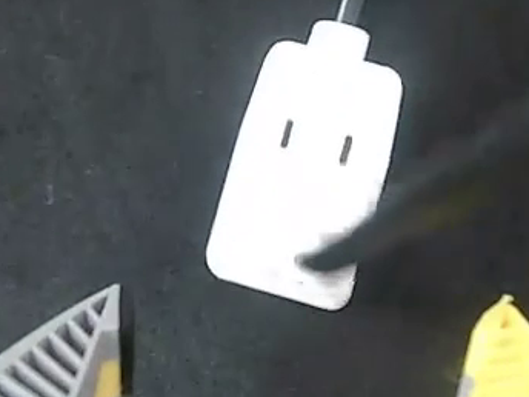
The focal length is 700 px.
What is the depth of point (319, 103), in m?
0.134
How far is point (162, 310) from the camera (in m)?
0.159
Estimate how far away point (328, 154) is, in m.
0.134
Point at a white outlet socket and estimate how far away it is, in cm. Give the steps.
Pixel: (306, 193)
Opposite edges: (270, 292), (351, 26)
Span in the image = √((351 − 270)² + (292 − 26)²) = 278 px
Actual span ≈ 5.5 cm
Depth = focal length × actual span ÷ span in the image = 700 × 5.5 ÷ 278 = 13.8 cm
